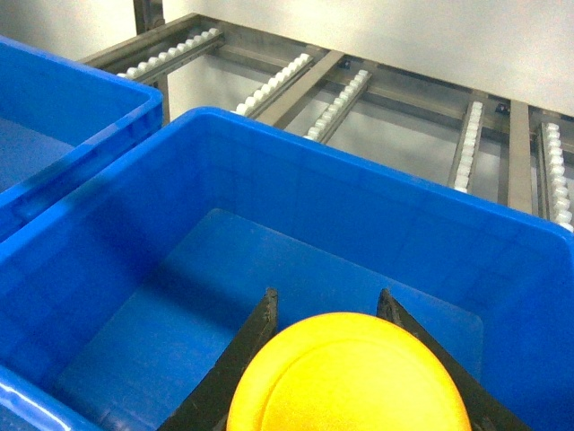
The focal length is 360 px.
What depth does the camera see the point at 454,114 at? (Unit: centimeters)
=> Approx. 88.6 cm.
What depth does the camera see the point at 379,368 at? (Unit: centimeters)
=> Approx. 6.4 cm.
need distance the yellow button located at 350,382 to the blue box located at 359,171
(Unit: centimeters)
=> Approx. 32.9 cm.
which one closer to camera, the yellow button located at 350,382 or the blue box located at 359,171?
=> The yellow button.
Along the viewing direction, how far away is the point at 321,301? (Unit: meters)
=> Approx. 0.437 m.
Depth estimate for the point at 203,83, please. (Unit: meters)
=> Approx. 1.196 m.
